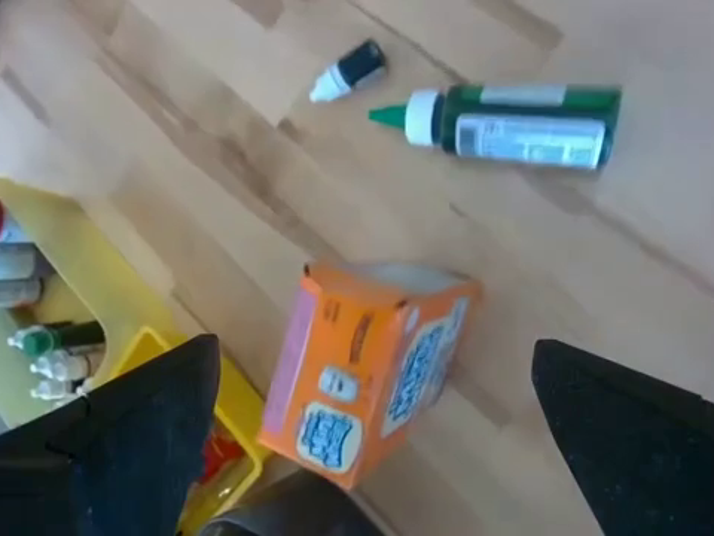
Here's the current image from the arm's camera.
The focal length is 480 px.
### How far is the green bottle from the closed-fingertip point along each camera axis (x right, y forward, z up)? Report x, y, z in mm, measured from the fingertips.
[73, 107, 87]

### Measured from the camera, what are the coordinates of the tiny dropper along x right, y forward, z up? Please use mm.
[8, 271, 114]

